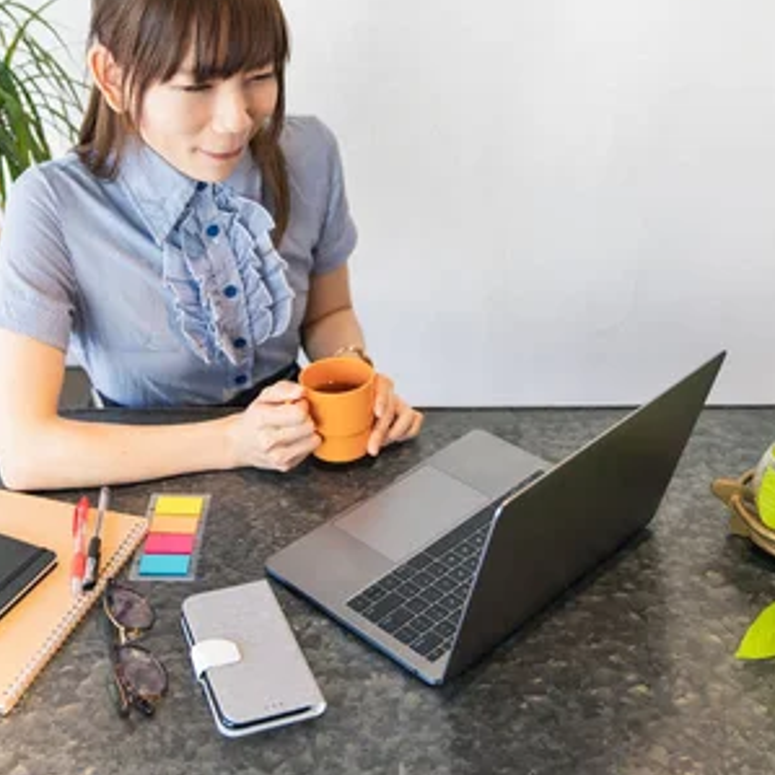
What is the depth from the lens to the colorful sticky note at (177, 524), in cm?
101.0
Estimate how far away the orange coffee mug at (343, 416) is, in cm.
107.7
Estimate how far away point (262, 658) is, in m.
0.82
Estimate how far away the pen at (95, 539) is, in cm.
93.8
